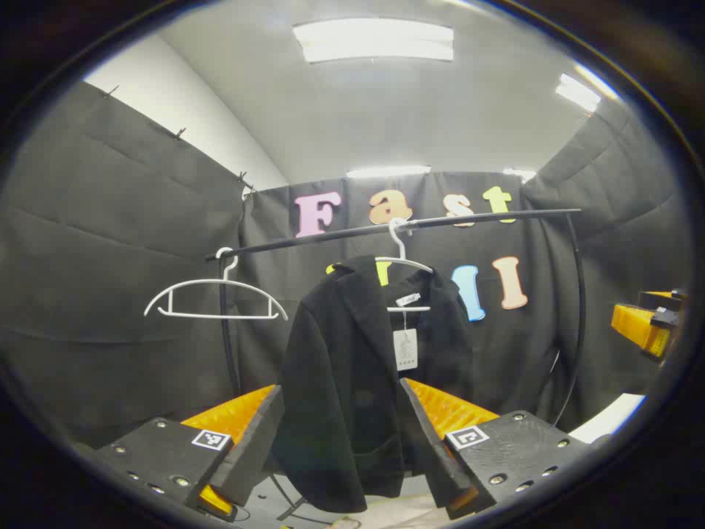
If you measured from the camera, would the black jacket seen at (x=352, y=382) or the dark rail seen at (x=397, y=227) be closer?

Looks like the black jacket.

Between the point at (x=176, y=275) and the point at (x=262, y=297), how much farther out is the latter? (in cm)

Roughly 33.9 cm farther from the camera.

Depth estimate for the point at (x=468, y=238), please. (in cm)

Looks like 108.1 cm.

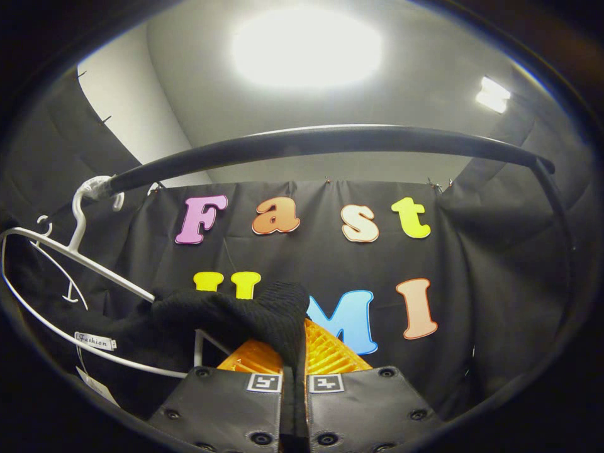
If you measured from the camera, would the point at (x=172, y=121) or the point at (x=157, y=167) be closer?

Looks like the point at (x=157, y=167).

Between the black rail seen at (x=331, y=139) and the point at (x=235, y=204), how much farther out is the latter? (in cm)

Roughly 94.7 cm farther from the camera.

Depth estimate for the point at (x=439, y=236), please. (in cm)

Looks like 77.6 cm.

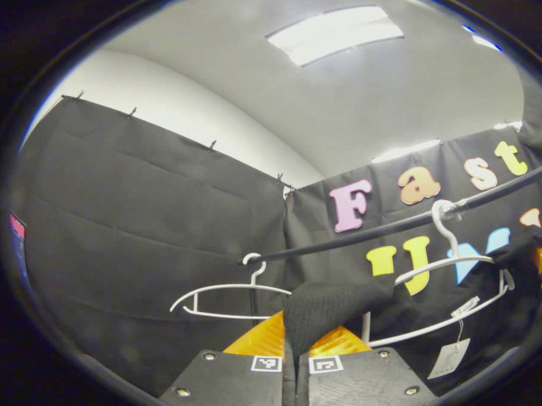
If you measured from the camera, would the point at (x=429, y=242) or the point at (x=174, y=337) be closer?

Looks like the point at (x=174, y=337).

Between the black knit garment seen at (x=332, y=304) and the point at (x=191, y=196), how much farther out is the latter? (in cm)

Roughly 84.0 cm farther from the camera.

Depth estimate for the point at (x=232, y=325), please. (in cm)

Looks like 71.3 cm.

